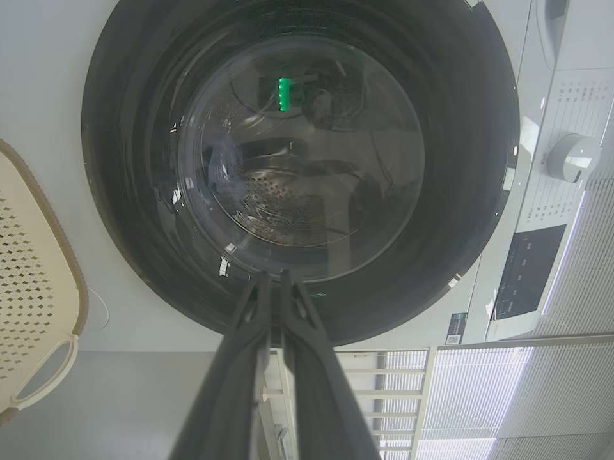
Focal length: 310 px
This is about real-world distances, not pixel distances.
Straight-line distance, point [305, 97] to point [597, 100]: 33 centimetres.
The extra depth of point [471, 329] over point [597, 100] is 13 centimetres.
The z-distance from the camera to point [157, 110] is 33 centimetres.
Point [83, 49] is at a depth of 33 centimetres.
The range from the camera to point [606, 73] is 35 centimetres.
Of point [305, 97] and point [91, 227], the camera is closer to point [305, 97].
